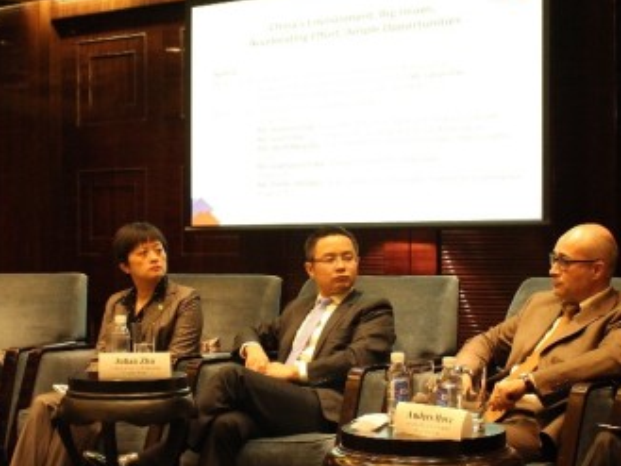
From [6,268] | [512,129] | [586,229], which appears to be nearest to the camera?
[586,229]

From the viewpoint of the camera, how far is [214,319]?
499cm

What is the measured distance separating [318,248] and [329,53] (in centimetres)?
167

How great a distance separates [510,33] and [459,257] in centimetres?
101

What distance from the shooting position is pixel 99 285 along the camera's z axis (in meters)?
7.17

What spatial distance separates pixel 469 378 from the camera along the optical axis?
3.01 m

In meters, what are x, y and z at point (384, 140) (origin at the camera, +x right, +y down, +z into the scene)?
(0.31, -0.39, 5.72)

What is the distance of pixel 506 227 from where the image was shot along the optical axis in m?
5.48

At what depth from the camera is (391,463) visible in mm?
2816

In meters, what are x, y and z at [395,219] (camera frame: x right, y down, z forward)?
(0.36, -0.06, 5.70)

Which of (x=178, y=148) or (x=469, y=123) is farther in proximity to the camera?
(x=178, y=148)

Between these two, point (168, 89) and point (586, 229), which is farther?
point (168, 89)

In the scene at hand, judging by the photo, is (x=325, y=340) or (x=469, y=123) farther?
(x=469, y=123)

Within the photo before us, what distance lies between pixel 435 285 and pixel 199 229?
2.01 metres

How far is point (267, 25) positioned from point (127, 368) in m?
2.82

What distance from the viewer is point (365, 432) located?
2.93 meters

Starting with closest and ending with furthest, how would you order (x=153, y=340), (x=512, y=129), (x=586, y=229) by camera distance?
1. (x=586, y=229)
2. (x=153, y=340)
3. (x=512, y=129)

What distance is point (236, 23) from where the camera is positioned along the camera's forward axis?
6183 mm

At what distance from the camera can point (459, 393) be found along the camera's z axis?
2.96 m

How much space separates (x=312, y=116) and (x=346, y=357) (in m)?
2.00

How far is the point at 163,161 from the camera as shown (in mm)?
6967

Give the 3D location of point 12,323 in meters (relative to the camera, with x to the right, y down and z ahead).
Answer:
(-1.21, 0.37, 5.42)

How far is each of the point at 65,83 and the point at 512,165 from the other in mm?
3019
